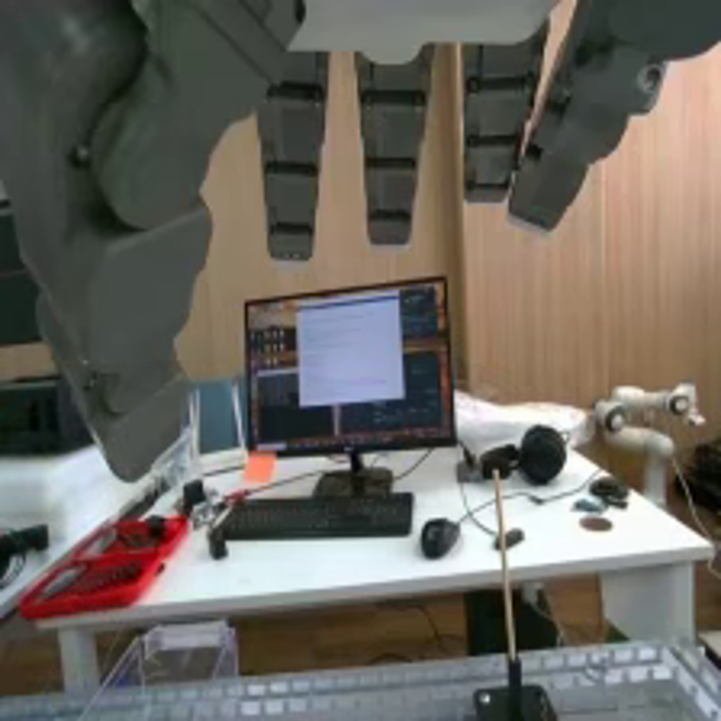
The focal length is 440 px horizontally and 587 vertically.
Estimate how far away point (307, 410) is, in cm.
113.4
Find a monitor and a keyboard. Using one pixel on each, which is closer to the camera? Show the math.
Monitor: at (355, 371), depth ≈ 111.9 cm
Keyboard: at (365, 516), depth ≈ 95.1 cm
Compare the depths: 95.1 < 111.9
Answer: keyboard
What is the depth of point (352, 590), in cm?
75.2
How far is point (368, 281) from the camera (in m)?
2.717
